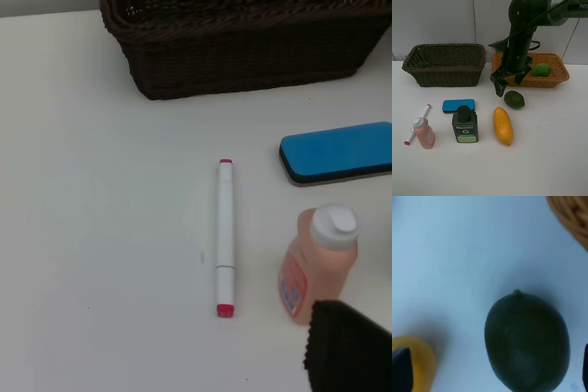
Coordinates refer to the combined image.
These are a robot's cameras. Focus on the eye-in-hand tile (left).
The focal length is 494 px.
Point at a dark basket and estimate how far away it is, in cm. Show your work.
Location: (245, 41)
Opposite edges: (122, 50), (373, 50)
Span in pixels = 373 - 122 = 251 px
Physical span ~ 25.1 cm
Distance = focal length * physical span / span in pixels = 494 * 25.1 / 251 = 49.4 cm
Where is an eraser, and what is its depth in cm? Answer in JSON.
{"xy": [339, 152], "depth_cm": 45.6}
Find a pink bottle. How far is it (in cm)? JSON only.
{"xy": [317, 265], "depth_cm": 30.8}
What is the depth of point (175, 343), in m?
0.37
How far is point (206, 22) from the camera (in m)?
0.43
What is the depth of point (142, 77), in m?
0.49
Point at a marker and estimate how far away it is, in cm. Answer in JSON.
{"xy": [224, 237], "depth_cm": 40.8}
